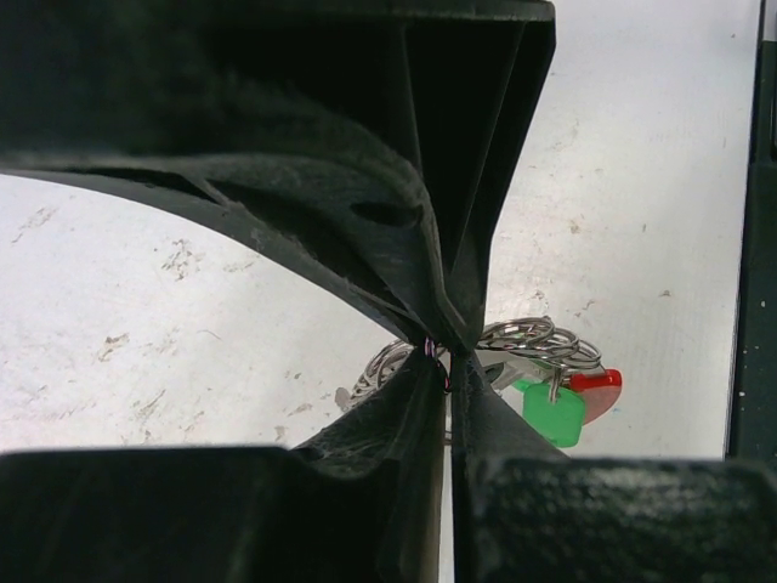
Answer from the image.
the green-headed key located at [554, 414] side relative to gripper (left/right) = right
